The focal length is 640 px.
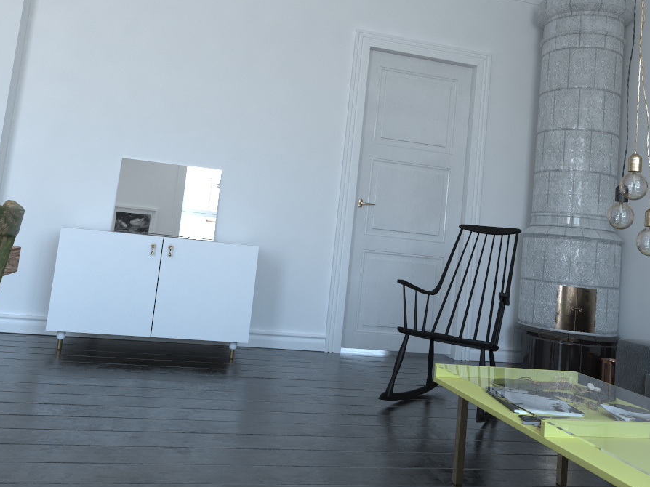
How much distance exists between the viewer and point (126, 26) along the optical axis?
444cm

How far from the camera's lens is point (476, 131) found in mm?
5102

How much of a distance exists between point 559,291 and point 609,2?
7.19 feet

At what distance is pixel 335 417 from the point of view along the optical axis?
10.2 ft

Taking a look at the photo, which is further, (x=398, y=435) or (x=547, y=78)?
(x=547, y=78)

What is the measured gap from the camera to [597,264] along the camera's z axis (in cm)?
463

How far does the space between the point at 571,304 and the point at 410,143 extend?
1.68 metres

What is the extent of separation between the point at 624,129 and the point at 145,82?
367cm

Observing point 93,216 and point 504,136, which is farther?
point 504,136

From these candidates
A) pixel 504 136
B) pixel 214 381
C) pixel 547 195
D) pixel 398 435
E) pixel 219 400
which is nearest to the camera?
pixel 398 435

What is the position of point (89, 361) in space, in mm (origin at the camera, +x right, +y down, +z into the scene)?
(-1332, 659, 3731)

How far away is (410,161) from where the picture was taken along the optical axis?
5054mm

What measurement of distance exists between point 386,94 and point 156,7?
186 centimetres

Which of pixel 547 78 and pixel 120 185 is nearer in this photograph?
pixel 120 185

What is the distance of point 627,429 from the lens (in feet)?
25.8

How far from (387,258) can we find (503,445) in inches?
88.8

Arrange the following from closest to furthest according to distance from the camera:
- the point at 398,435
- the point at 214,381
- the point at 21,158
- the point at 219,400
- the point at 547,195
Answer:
1. the point at 398,435
2. the point at 219,400
3. the point at 214,381
4. the point at 21,158
5. the point at 547,195

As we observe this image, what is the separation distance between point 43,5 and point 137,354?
247 cm

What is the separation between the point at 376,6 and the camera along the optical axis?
489 centimetres

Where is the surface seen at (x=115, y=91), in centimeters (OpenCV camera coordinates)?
(-148, -107, 444)

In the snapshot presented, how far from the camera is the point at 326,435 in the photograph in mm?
2806

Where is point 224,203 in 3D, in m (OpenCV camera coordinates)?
(-0.73, -0.29, 4.65)

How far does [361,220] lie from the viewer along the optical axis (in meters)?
4.97
